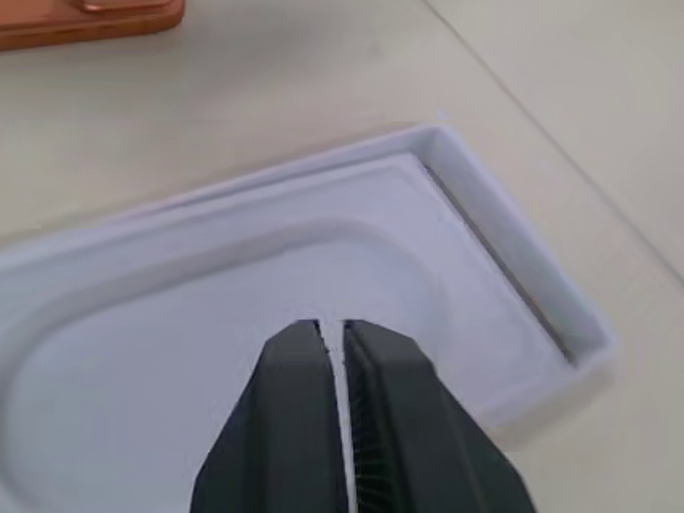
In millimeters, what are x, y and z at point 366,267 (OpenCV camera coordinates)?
(7, 4, 192)

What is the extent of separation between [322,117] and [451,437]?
0.570ft

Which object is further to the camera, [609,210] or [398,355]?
[609,210]

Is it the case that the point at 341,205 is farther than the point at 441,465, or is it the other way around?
the point at 341,205

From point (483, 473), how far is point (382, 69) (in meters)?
0.21

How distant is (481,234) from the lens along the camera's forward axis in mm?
215

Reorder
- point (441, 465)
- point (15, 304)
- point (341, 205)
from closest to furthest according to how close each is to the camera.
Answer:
point (441, 465) < point (15, 304) < point (341, 205)

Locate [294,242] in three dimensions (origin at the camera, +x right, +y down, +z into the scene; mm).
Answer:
(-14, -4, 187)

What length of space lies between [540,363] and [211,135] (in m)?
0.13

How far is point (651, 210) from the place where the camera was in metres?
0.25

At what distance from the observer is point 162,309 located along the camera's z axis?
160 mm

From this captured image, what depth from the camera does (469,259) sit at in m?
0.20

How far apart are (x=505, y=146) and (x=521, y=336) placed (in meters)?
0.08

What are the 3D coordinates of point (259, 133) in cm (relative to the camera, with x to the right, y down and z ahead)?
(-2.8, -4.1, 21.4)

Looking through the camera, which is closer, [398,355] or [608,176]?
[398,355]

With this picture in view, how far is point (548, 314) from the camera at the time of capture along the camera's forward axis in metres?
0.20

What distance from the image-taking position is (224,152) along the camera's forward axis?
0.20 m

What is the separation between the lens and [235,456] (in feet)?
0.22

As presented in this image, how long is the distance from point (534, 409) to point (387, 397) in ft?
0.40

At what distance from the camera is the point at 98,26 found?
21.8 centimetres

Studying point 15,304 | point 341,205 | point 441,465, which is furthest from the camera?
point 341,205

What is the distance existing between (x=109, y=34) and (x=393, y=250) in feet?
0.42

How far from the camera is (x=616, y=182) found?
254 mm
